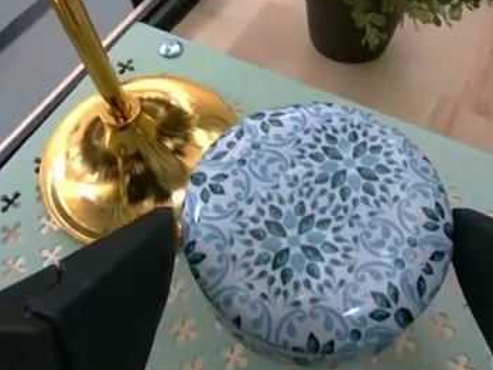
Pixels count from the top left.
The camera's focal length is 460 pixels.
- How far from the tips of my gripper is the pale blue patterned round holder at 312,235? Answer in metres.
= 0.015
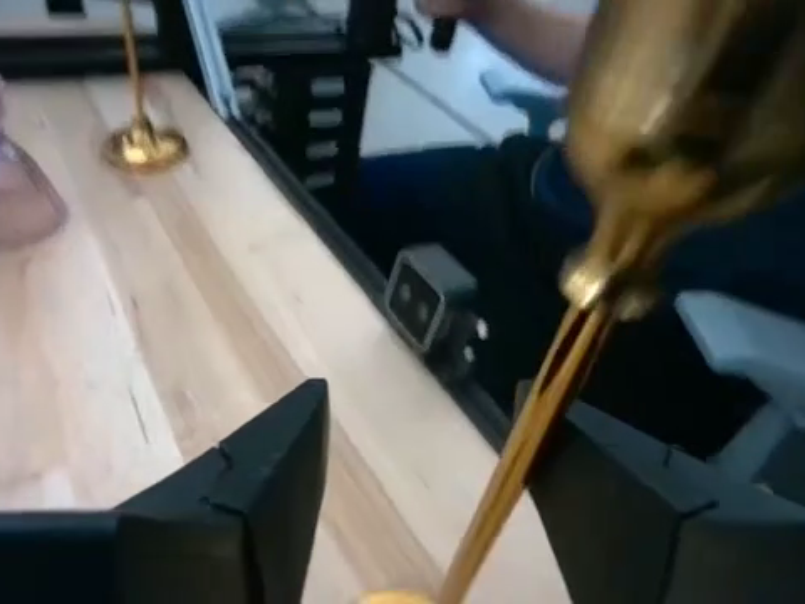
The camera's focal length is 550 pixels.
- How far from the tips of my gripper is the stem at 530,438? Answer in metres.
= 0.027
